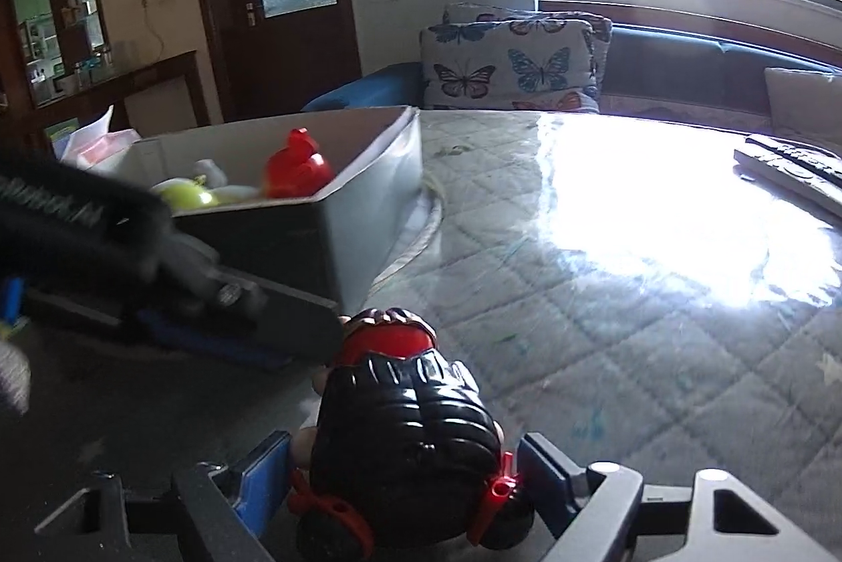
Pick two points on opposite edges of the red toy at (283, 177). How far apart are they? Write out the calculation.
Actual span: about 4.4 cm
Endpoints: (264, 192), (318, 150)
Span in the image = sqrt((318 - 264)^2 + (192 - 150)^2) = 68 px
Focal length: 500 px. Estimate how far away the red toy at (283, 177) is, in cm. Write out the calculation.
Depth = focal length * actual span / span in the image = 500 * 4.4 / 68 = 32.4 cm
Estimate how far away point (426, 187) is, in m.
0.436
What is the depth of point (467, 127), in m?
0.579
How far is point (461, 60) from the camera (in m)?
1.496
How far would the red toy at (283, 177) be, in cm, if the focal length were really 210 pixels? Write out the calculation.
Depth = focal length * actual span / span in the image = 210 * 4.4 / 68 = 13.6 cm
